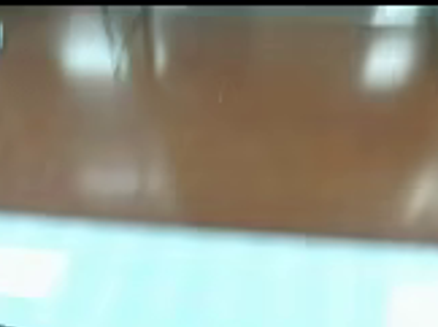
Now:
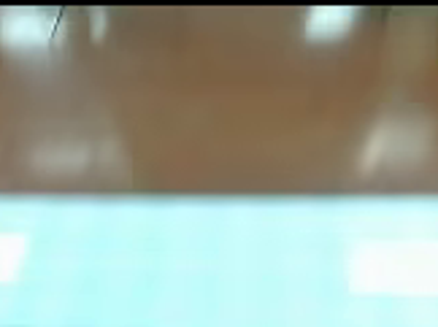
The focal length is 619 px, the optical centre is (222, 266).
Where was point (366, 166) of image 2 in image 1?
[412, 213]
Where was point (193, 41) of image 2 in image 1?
[250, 79]
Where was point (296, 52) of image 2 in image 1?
[350, 97]
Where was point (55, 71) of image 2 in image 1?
[115, 98]
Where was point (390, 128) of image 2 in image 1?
out of view
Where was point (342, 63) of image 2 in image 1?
[396, 111]
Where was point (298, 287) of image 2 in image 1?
out of view
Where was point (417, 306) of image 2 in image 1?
out of view
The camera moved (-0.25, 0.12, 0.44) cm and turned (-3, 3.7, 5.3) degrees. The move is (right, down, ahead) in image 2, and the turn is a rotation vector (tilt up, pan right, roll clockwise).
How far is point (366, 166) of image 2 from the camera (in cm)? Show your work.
In image 1: (412, 213)
Lens distortion: small
Corrected for the turn = (412, 213) rotated by (3, -3.7, -5.3) degrees = (363, 166)
Parallax in x = 363 - 366 = -3 px, too small to triangulate
Depth by eye ≈ 90.9 cm
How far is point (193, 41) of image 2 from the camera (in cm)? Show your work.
In image 1: (250, 79)
Lens distortion: small
Corrected for the turn = (250, 79) rotated by (3, -3.7, -5.3) degrees = (191, 43)
Parallax in x = 191 - 193 = -2 px, too small to triangulate
Depth by eye ≈ 107.0 cm
